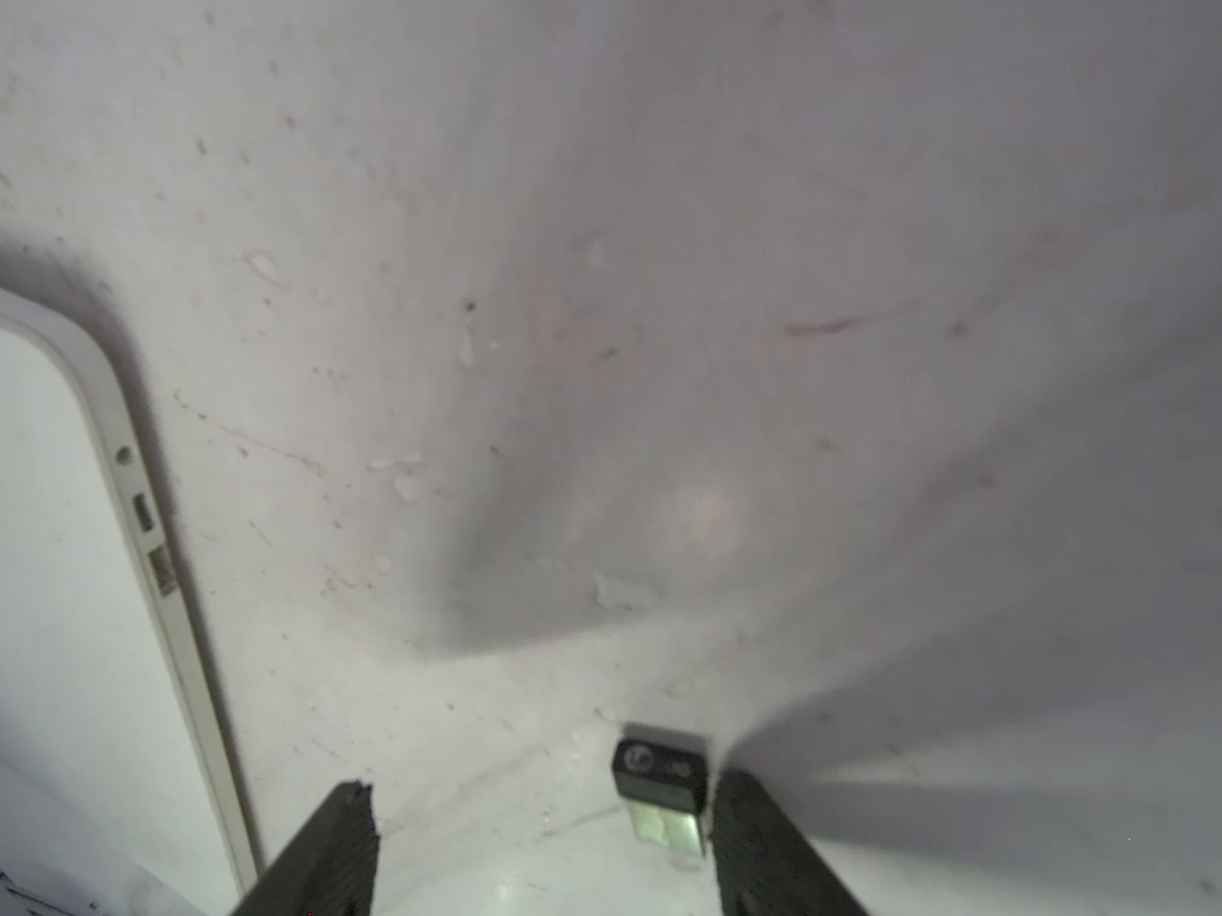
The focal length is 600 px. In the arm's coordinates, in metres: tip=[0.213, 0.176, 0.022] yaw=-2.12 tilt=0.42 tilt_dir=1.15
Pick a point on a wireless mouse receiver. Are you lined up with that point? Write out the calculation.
Wireless mouse receiver: pixel (658, 770)
Spot straight below the gripper: (575, 739)
Offset right in the image ≈ 0.015 m
Offset up in the image ≈ 0.004 m
Image right, in the arm's axes = (cos(yaw), sin(yaw)) = (cos(-2.12), sin(-2.12)) = (-0.522, -0.853)
Image up, in the arm's axes = (-sin(yaw), cos(yaw)) = (0.853, -0.522)
Move = offset right × image right + offset up × image up = 0.015 × (-0.522, -0.853) + 0.004 × (0.853, -0.522) = (-0.004, -0.015) m
Target = tip + move = (0.213, 0.176) + (-0.004, -0.015) = (0.209, 0.161) m
Distance to move = √((-0.004)² + (-0.015)²) = 0.016 m
Lined up (within 0.02 m)? 0.016 < 0.02, so yes
